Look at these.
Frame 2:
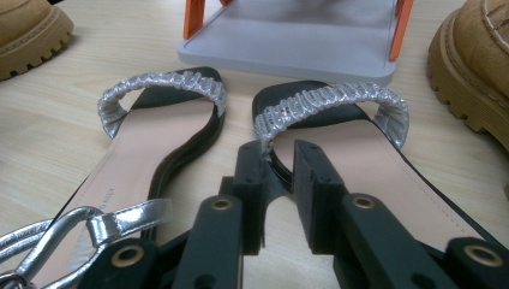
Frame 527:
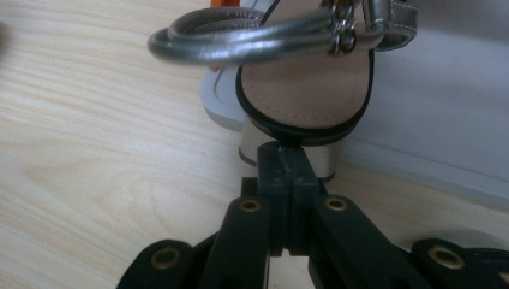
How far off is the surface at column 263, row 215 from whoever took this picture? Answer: about 67 millimetres
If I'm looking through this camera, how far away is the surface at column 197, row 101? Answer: about 179 millimetres
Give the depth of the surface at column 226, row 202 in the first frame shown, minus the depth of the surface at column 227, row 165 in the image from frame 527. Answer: -88 millimetres
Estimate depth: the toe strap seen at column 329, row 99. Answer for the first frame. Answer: about 161 millimetres
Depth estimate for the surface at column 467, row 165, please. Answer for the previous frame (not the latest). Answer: about 171 millimetres
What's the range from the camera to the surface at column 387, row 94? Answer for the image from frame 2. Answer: about 158 millimetres
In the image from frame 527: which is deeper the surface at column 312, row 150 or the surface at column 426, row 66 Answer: the surface at column 426, row 66
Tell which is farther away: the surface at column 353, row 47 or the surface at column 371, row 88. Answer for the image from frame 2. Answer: the surface at column 353, row 47
